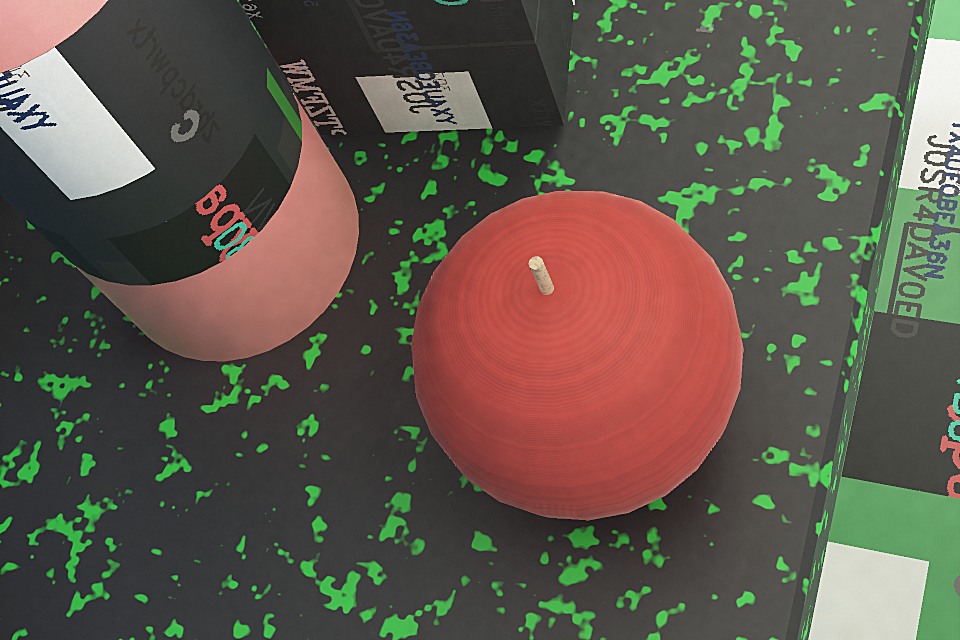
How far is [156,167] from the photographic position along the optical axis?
0.925 ft

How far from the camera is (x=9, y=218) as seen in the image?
382 mm

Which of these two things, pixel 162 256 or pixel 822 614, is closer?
pixel 162 256

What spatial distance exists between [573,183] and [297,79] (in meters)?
0.067

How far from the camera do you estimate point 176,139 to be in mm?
280

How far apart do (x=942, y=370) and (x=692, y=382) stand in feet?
2.506

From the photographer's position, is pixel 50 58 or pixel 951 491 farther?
pixel 951 491

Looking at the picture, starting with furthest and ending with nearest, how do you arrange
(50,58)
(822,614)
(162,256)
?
(822,614)
(162,256)
(50,58)

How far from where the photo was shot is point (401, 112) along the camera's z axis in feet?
1.170

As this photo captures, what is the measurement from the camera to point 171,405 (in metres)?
0.349

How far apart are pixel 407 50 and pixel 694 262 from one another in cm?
8.9

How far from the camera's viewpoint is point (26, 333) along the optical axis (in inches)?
14.42

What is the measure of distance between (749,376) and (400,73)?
4.00 inches

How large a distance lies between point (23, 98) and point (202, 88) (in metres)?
0.036

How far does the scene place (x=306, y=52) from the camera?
1.107 feet

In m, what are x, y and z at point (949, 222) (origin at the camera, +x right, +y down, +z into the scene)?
(0.315, -0.065, 1.033)

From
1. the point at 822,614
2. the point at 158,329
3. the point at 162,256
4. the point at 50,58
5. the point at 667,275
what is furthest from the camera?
the point at 822,614

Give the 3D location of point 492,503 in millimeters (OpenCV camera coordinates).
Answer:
(3, 38, 321)

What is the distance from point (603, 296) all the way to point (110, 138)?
0.298 ft

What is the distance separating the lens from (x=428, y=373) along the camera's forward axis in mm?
284

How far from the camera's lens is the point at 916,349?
100.1 centimetres

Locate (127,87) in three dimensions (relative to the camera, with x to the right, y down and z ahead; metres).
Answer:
(-0.060, -0.040, 0.263)

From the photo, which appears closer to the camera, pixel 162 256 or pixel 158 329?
pixel 162 256
